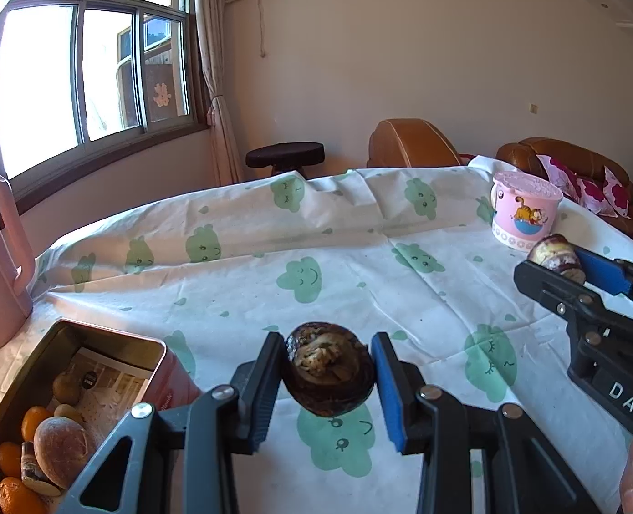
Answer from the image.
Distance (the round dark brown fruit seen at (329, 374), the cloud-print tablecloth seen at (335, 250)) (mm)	221
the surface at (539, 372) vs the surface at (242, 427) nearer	surface at (242, 427)
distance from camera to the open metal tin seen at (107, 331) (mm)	153
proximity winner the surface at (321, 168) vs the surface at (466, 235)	surface at (466, 235)
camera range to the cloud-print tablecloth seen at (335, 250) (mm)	309
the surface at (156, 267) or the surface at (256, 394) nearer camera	surface at (256, 394)
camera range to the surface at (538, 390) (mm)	131
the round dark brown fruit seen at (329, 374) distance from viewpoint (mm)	94
